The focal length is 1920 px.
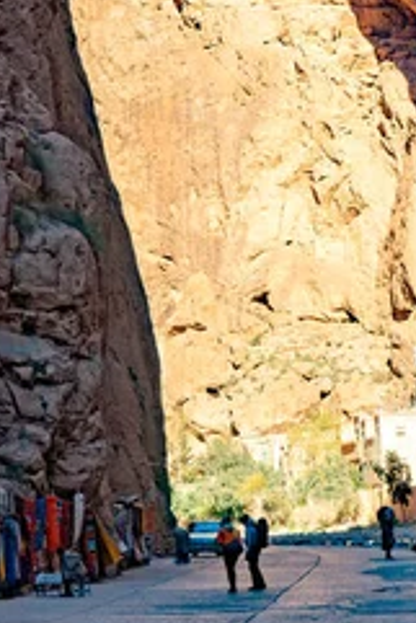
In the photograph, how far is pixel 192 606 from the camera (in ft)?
84.6

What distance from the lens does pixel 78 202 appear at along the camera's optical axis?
4488 cm

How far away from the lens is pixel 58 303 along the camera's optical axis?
41994 millimetres

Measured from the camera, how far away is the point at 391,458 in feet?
256

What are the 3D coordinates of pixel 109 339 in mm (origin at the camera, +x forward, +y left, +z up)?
(50593, 2560, -739)

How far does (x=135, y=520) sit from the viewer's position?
4713 centimetres

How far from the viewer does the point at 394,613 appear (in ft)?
71.9

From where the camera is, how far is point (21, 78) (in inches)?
1816

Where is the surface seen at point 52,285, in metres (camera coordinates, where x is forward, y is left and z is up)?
(41.83, 3.34, 0.56)

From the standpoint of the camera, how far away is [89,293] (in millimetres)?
43139

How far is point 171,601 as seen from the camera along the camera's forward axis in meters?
27.5
